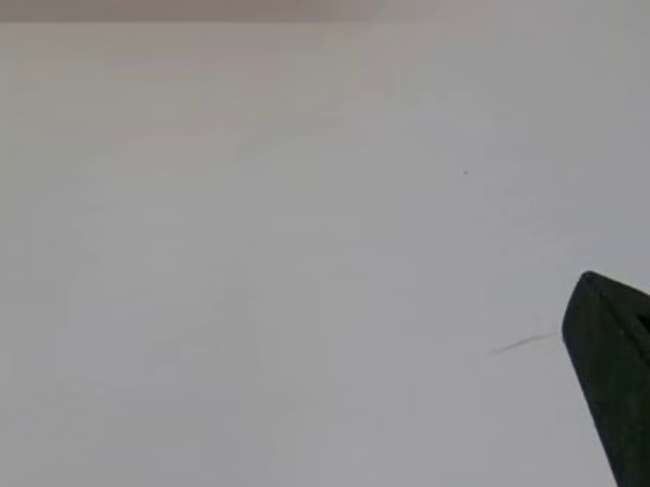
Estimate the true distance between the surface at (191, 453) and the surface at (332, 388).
0.045 metres.
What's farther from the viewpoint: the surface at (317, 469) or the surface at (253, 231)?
The surface at (253, 231).
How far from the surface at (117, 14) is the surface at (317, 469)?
0.268 metres.
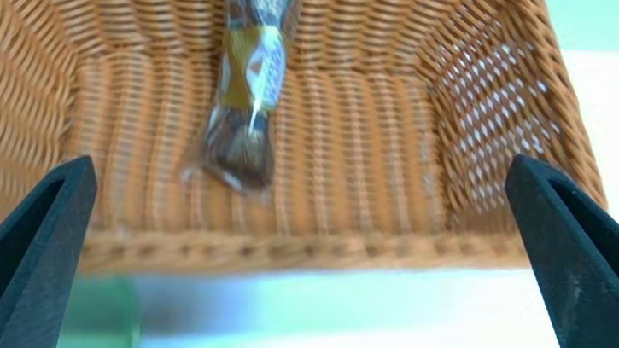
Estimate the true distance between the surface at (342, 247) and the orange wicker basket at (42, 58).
0.201 metres.
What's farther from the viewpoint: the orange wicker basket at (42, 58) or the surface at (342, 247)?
The orange wicker basket at (42, 58).
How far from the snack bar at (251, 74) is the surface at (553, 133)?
0.150 metres.
